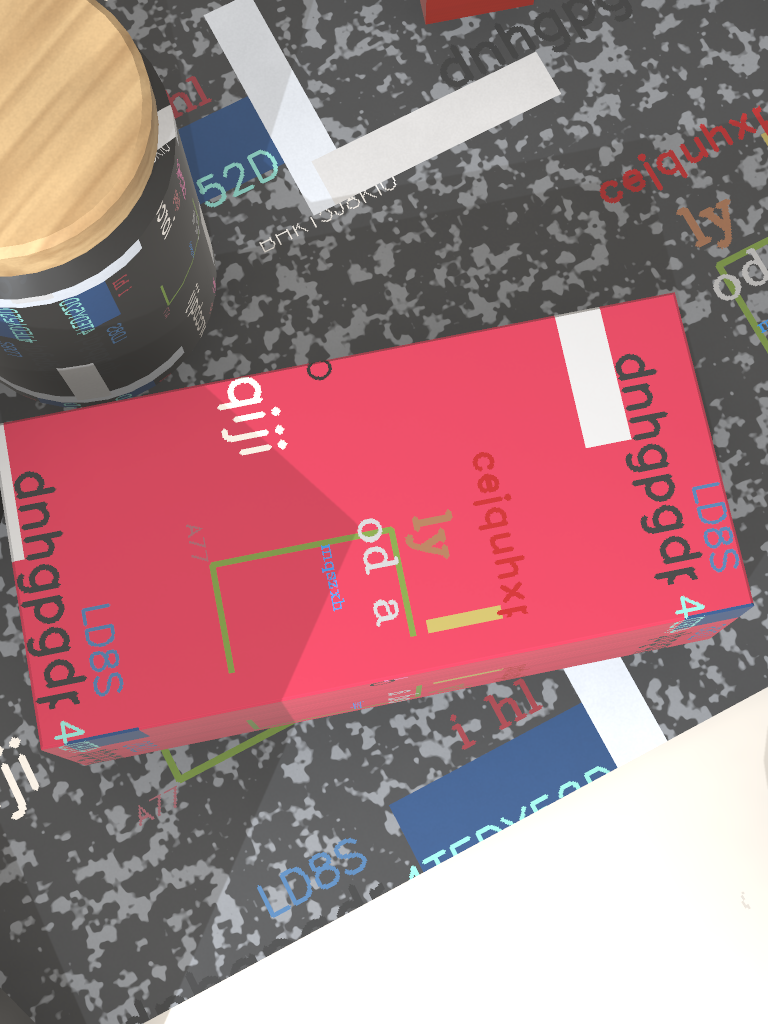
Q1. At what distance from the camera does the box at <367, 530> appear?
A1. About 41.8 centimetres.

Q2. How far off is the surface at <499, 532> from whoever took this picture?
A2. About 41.7 centimetres.

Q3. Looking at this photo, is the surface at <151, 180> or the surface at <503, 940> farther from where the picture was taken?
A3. The surface at <503, 940>.

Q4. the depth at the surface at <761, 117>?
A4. About 50.8 centimetres.

